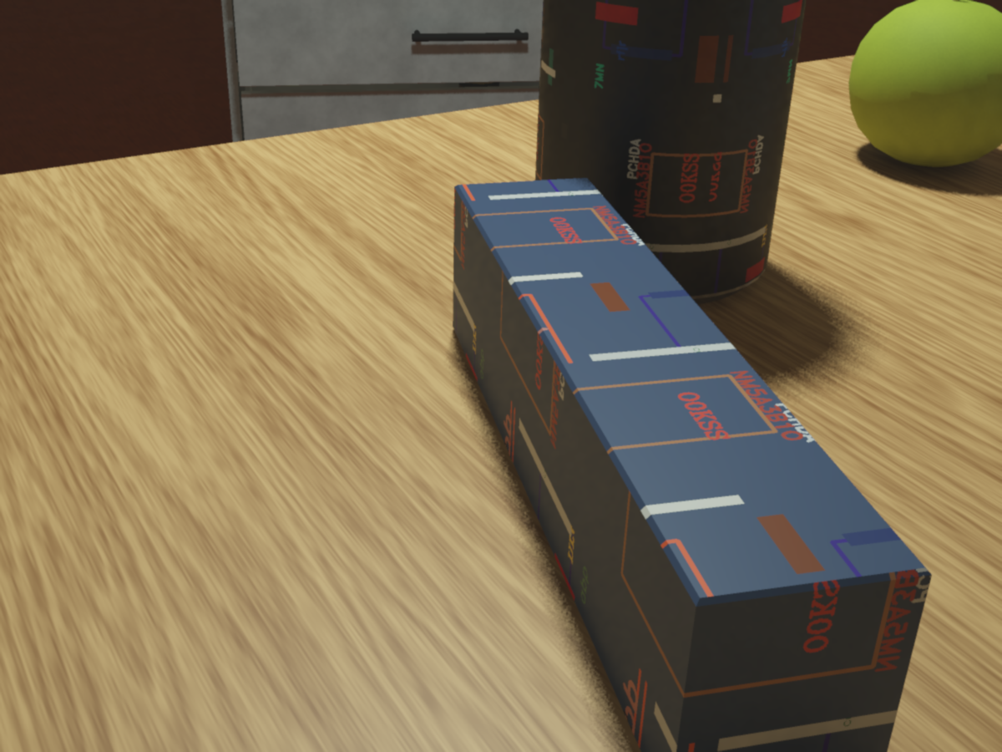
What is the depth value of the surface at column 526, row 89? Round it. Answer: approximately 180 cm
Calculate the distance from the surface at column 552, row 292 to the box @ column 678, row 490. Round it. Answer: approximately 8 cm
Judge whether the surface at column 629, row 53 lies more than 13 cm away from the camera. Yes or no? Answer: yes
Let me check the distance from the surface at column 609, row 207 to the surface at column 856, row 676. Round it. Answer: approximately 15 cm
